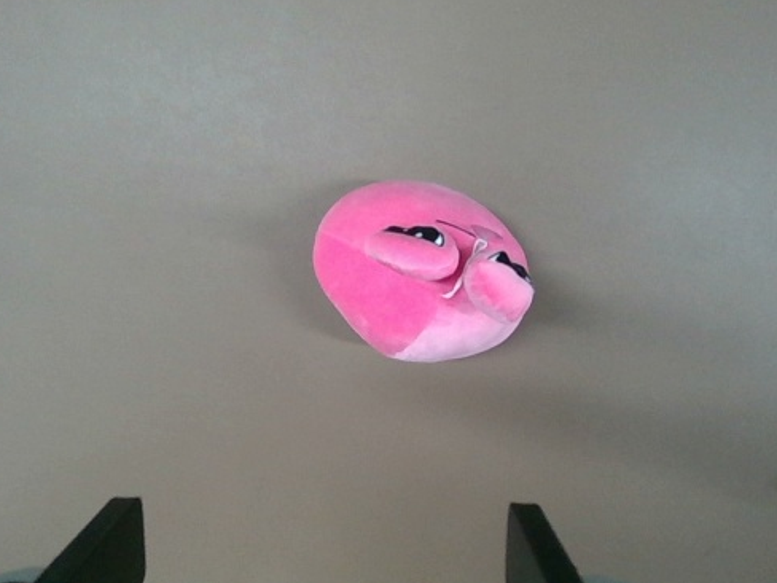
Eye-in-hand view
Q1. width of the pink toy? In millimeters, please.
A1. 174 millimeters

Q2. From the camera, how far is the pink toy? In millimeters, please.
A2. 403 millimeters

